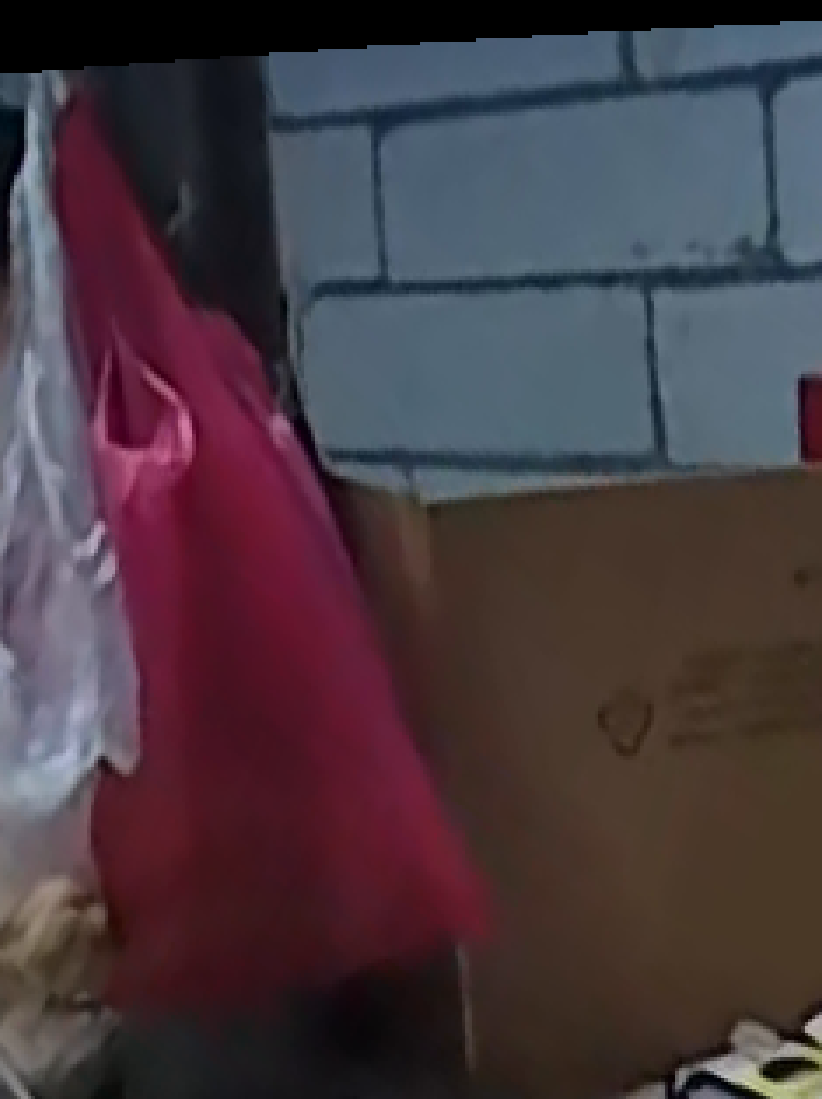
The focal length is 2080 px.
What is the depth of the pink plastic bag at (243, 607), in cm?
77.3
